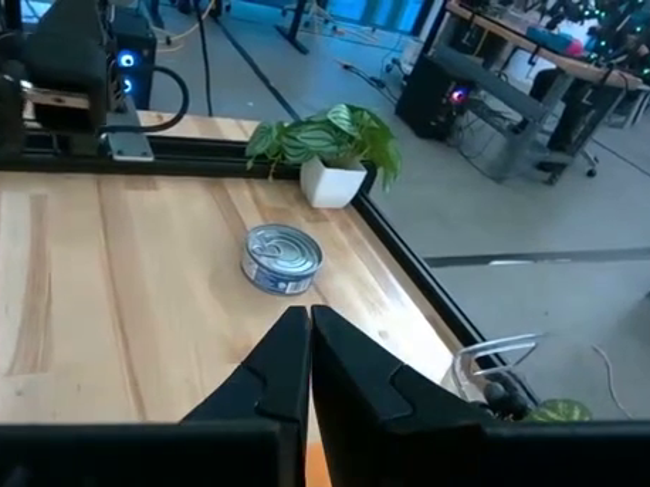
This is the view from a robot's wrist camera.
Which is more close to camera, the plant @ (344, 135) or the can @ (281, 257)? Answer in a sentence.
Checking the plant @ (344, 135) against the can @ (281, 257), the one with less depth is the can.
From this photo, how wide is the can @ (281, 257)? Answer in a sentence.
Measured across, the can @ (281, 257) comes to 8 centimetres.
